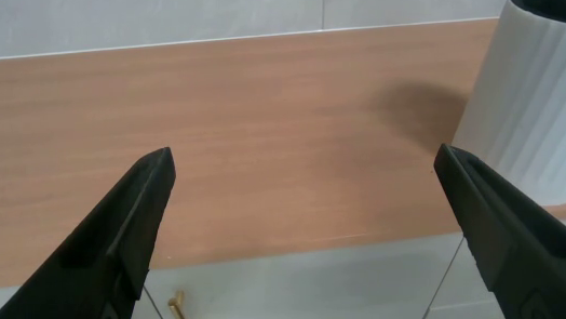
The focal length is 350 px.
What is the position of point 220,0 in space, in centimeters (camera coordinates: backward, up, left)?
(-75.9, 33.9, 13.3)

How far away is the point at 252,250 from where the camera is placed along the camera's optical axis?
37.5cm

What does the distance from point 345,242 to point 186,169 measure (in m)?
0.234

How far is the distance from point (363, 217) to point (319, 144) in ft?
0.468

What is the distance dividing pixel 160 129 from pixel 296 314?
1.124 feet

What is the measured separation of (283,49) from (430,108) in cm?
33.9

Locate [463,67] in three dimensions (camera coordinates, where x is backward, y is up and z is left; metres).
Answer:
(-0.673, 0.175, -0.345)

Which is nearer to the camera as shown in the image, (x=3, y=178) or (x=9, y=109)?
(x=3, y=178)

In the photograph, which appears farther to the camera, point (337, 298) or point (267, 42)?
point (267, 42)

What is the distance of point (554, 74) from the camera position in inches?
12.02

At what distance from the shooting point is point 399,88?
61.9cm

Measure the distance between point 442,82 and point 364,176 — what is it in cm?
29.8

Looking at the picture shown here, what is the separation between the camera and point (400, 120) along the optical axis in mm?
545

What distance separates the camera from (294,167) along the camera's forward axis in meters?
0.473

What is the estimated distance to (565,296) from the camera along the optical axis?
6.8 cm

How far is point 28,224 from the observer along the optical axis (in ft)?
1.353

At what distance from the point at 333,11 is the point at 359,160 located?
1.542 feet

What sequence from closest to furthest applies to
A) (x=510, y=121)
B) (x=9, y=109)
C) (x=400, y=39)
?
(x=510, y=121)
(x=9, y=109)
(x=400, y=39)

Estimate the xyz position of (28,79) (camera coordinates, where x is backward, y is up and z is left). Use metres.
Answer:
(-0.696, 0.160, 0.508)

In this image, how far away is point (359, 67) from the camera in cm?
68.3

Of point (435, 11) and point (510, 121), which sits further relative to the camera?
point (435, 11)

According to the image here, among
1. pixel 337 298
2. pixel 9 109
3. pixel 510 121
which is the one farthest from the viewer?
pixel 9 109

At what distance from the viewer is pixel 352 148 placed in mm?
499
